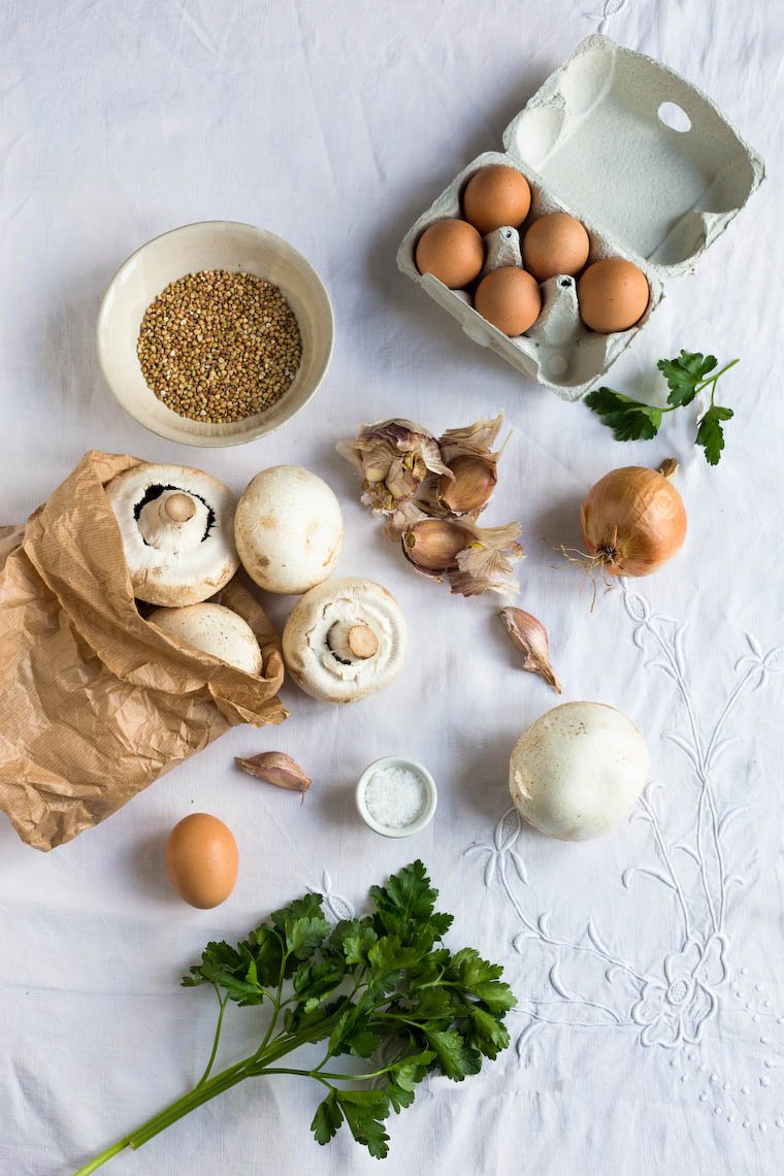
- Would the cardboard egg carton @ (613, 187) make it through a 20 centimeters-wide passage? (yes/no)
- Yes
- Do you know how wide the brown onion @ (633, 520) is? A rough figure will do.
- Roughly 6 centimeters
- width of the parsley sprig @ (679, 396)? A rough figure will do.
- Roughly 7 centimeters
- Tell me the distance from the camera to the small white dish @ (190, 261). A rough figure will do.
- Roughly 93 centimeters
